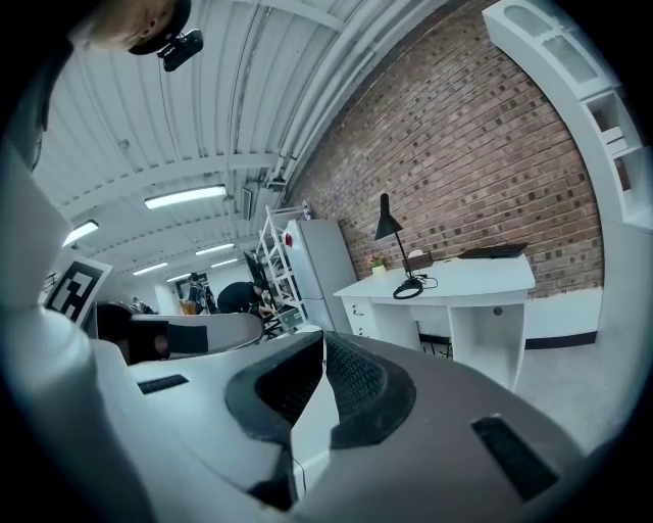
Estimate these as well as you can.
Along the optical axis, the surface at <245, 231> is offset behind the surface at <274, 214> by two hundred twenty-one centimetres.
Comparing how far the surface at <306, 287> and the surface at <237, 267> are from the camera, the farther is the surface at <237, 267>.
The surface at <303, 128> lies at roughly one hundred forty-five centimetres from the camera.
In the depth comparison of the surface at <328, 280> and the surface at <372, 296>, the closer one is the surface at <372, 296>.
The 3D distance between the surface at <328, 280> and the surface at <237, 267> comes to four hundred twenty-eight centimetres.
From the surface at <372, 296> to the surface at <306, 287> it is ninety centimetres.
